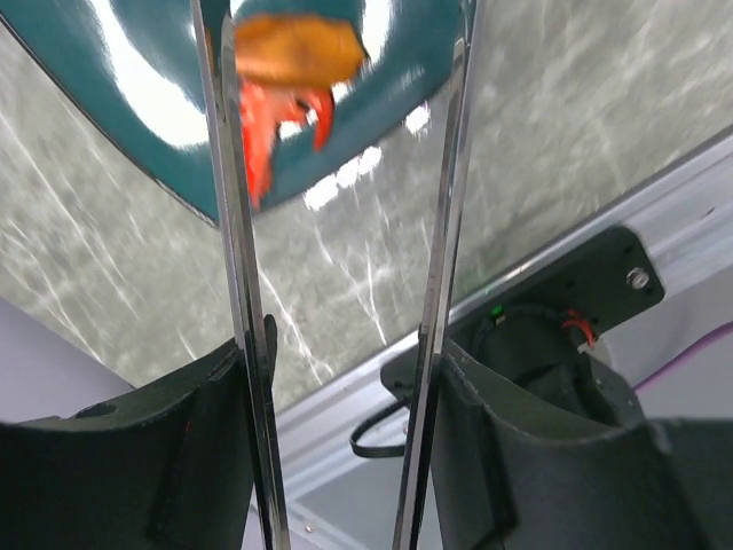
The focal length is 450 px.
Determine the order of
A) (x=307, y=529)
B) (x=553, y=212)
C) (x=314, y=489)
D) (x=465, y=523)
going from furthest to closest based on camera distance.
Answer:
(x=307, y=529), (x=314, y=489), (x=553, y=212), (x=465, y=523)

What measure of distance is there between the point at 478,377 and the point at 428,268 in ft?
0.677

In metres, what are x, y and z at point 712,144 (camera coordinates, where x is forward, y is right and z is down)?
(0.260, 0.204, -0.078)

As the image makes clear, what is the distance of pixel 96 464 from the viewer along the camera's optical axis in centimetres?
5.1

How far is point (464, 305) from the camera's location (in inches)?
12.36

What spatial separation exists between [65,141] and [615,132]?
1.023ft

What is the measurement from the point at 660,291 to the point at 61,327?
41.7 centimetres

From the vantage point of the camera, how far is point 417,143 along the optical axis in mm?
256

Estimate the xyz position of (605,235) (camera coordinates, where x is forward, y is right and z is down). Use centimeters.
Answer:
(28.7, 15.5, -2.7)

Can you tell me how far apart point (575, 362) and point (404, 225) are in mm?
126

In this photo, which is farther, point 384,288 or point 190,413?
point 384,288

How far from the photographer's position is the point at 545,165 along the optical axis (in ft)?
0.868

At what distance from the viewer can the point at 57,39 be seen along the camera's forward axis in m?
0.206

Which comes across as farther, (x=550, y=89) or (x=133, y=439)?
(x=550, y=89)

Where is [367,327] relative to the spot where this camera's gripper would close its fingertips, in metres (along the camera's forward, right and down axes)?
(0.172, 0.007, 0.018)

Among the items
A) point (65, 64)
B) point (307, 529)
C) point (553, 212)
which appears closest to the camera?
point (65, 64)

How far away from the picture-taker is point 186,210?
271mm

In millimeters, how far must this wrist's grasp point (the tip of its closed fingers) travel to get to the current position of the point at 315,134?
126

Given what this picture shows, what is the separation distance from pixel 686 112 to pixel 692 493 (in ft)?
0.961

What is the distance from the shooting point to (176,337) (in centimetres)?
32.1

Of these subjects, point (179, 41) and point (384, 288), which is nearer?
point (179, 41)

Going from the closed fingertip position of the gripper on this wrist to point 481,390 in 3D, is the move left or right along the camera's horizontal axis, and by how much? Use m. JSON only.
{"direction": "right", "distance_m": 0.029}

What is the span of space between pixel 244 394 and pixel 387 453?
294mm

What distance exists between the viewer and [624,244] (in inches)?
11.23

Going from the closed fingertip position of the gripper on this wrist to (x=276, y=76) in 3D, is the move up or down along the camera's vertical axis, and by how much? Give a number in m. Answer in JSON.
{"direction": "up", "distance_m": 0.111}

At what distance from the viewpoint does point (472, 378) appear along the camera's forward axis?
9.5cm

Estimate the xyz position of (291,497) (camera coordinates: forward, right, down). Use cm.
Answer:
(41.7, -6.9, 20.6)
